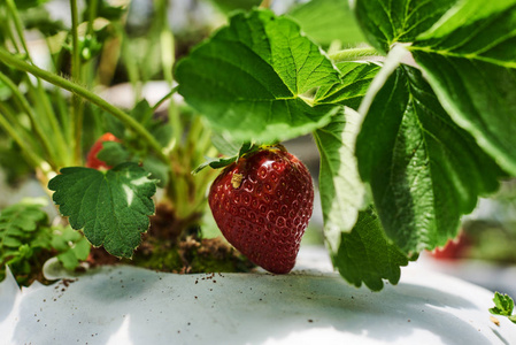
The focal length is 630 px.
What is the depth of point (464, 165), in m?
0.191
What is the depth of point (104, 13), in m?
0.302
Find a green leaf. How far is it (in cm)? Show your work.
Position in the image: (418, 165)
Edges: (395, 70), (444, 243)
Size in pixels = √((444 - 395)² + (243 - 70)²) = 180 px
True size ≈ 5.4 cm
Depth = focal length · true size / size in pixels = 630 · 5.4 / 180 = 18.9 cm
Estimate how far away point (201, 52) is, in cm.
18.0
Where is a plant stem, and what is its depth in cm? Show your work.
Position in the image: (354, 54)
Edges: (330, 58), (378, 52)
Size in pixels = √((378 - 330)² + (58 - 52)²) = 48 px
True size ≈ 1.7 cm
Depth = focal length · true size / size in pixels = 630 · 1.7 / 48 = 22.3 cm
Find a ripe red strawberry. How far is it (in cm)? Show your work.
Position in the image: (264, 207)
Edges: (258, 151), (271, 271)
Size in pixels = √((271 - 258)² + (271 - 151)²) = 121 px
True size ≈ 4.2 cm
Depth = focal length · true size / size in pixels = 630 · 4.2 / 121 = 21.9 cm
